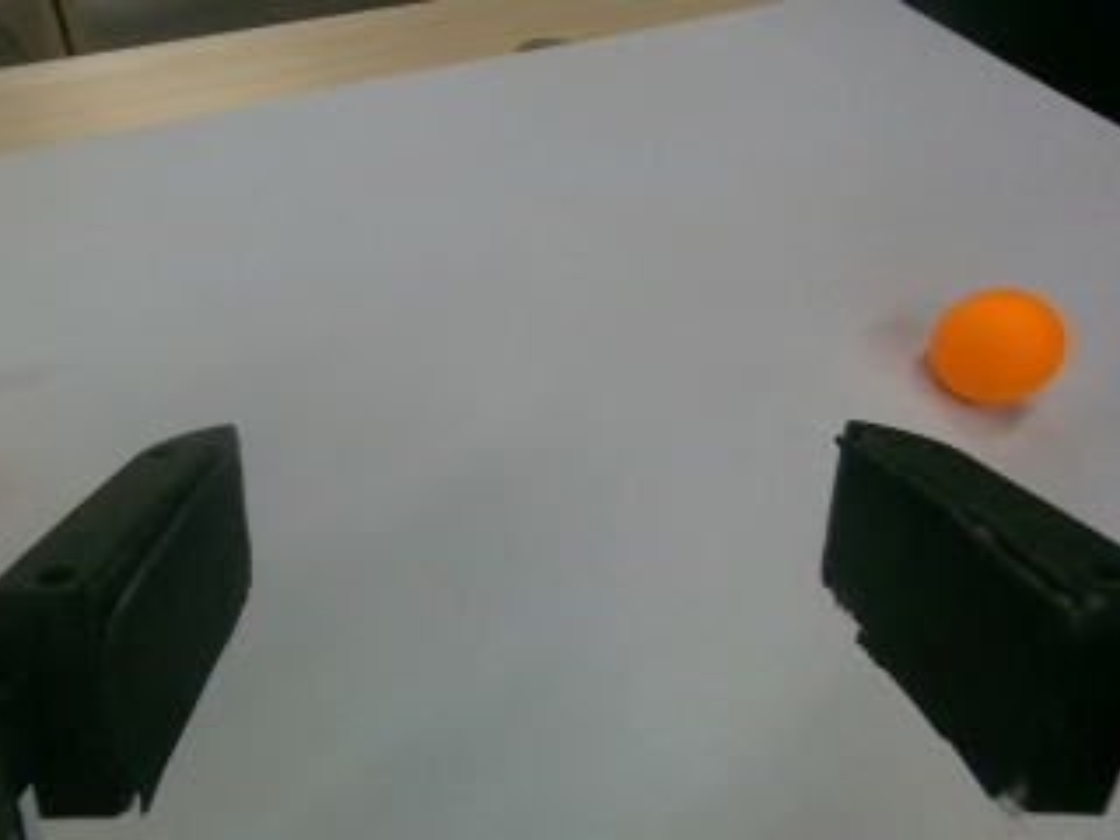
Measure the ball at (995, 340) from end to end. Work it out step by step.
True size ≈ 4.0 cm
Endpoints: (995, 288), (995, 404)
Size in the image = 404 - 288 = 116 px
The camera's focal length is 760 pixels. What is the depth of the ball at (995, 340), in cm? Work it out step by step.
Distance from the camera = focal length · true size / size in the image = 760 · 4.0 / 116 = 26.2 cm
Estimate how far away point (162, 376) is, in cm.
23.4
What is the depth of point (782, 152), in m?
0.363
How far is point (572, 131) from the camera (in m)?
0.347
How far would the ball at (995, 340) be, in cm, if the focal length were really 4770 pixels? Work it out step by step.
Distance from the camera = focal length · true size / size in the image = 4770 · 4.0 / 116 = 164.5 cm
